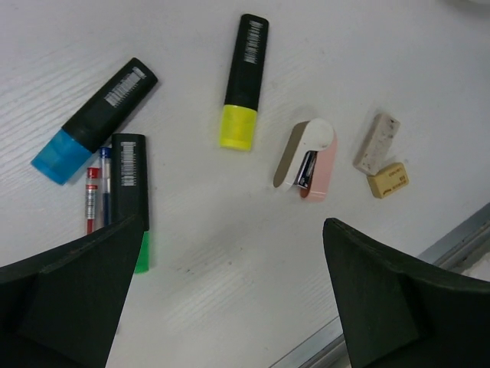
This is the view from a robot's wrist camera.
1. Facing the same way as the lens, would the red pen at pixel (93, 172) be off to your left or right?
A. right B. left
B
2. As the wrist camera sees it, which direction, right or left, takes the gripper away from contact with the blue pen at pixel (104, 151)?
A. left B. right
B
